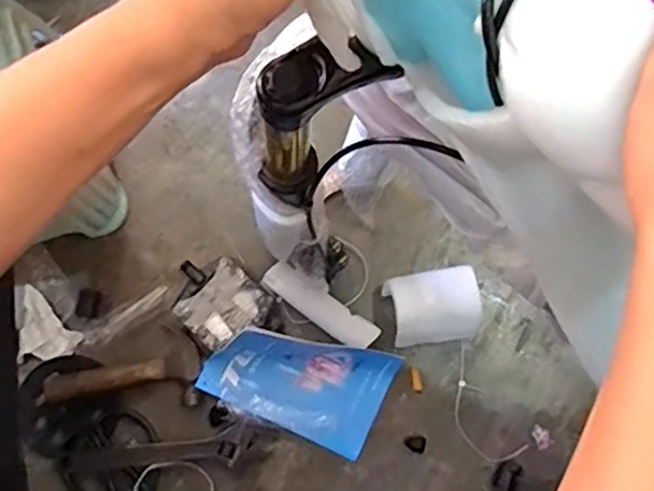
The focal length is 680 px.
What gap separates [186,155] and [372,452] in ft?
1.443

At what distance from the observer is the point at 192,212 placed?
863 millimetres

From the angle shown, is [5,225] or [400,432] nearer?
[5,225]

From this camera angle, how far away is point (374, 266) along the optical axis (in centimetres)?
85.6

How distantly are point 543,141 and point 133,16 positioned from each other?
0.598 ft

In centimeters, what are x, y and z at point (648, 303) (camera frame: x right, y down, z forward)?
(11.2, 2.0, 23.6)

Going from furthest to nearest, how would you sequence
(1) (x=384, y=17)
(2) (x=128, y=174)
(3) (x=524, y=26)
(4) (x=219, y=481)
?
(2) (x=128, y=174), (4) (x=219, y=481), (1) (x=384, y=17), (3) (x=524, y=26)

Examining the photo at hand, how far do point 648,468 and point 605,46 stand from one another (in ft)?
0.510

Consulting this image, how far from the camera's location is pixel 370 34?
339 millimetres

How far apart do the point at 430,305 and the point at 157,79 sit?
53.6 centimetres

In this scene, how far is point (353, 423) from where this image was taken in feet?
2.634

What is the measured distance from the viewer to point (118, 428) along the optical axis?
80.1 cm

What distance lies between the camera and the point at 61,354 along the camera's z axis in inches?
31.93

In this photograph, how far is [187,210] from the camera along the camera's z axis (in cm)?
86.5

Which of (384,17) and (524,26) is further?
(384,17)

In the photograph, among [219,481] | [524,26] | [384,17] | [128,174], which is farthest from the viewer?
[128,174]

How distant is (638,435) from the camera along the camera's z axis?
22.5 cm

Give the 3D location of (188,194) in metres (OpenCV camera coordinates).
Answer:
(-0.177, -0.065, 0.871)

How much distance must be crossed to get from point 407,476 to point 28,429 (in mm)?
447

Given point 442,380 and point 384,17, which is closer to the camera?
point 384,17

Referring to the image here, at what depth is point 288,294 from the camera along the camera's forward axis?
2.610 ft

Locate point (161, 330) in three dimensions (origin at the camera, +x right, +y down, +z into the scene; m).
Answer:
(-0.201, 0.103, 0.830)

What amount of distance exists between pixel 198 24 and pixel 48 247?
61.5 cm
